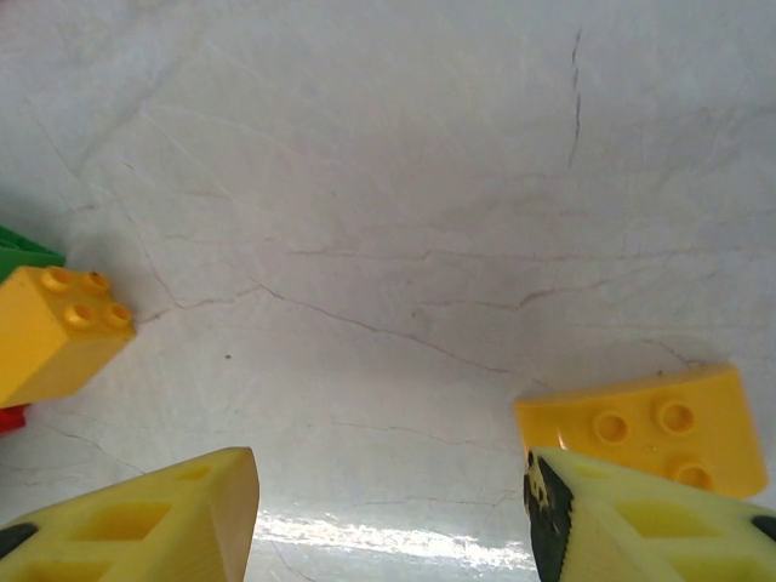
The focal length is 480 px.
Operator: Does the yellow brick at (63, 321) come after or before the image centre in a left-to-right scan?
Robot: before
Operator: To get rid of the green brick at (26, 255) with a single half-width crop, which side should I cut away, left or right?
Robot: left
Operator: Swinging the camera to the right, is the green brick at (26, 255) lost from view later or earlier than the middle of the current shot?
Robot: earlier
